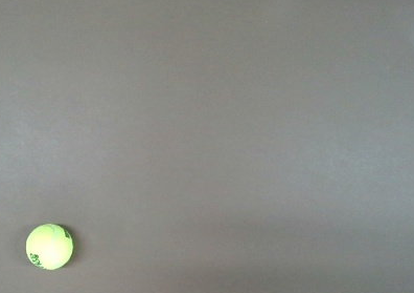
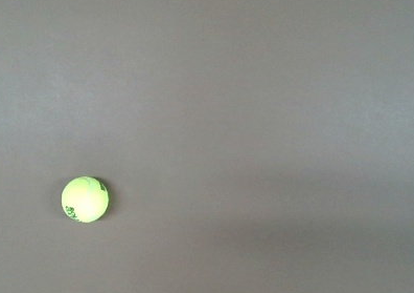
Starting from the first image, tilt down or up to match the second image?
down

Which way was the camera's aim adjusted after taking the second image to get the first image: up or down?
up

